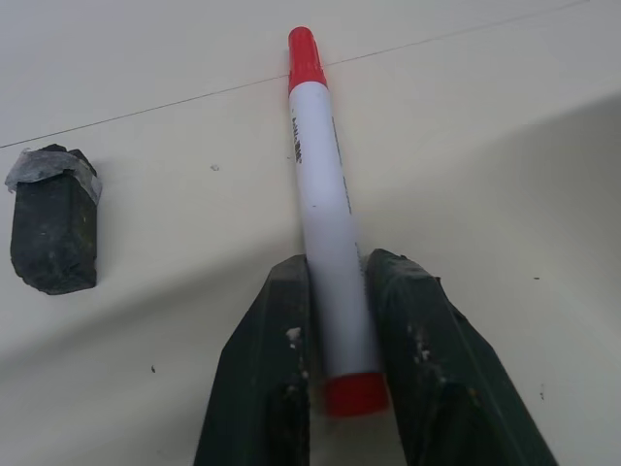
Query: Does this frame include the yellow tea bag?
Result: no
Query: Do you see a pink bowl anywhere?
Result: no
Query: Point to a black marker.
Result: I can't spot any black marker.
Query: Where in the image do you see a red marker, and how far from the camera (in meters)?
Result: <325, 215>, 0.104 metres
Query: Point to a small black stub.
Result: <53, 234>
